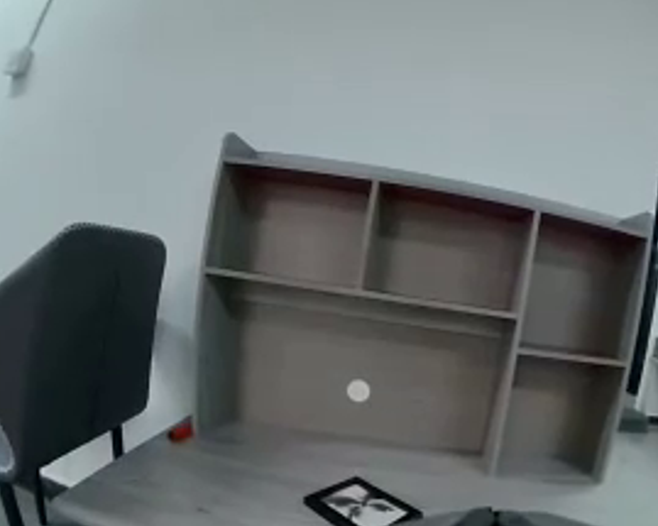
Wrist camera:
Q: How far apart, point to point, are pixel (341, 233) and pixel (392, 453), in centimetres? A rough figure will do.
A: 49cm.
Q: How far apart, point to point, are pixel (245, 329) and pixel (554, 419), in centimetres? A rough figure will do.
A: 75cm.
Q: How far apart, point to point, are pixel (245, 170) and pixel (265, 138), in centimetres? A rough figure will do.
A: 13cm.
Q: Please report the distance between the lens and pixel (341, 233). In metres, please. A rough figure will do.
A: 0.84m.
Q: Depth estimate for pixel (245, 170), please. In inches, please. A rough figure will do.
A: 32in.
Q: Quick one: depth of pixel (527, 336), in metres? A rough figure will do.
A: 0.72m.
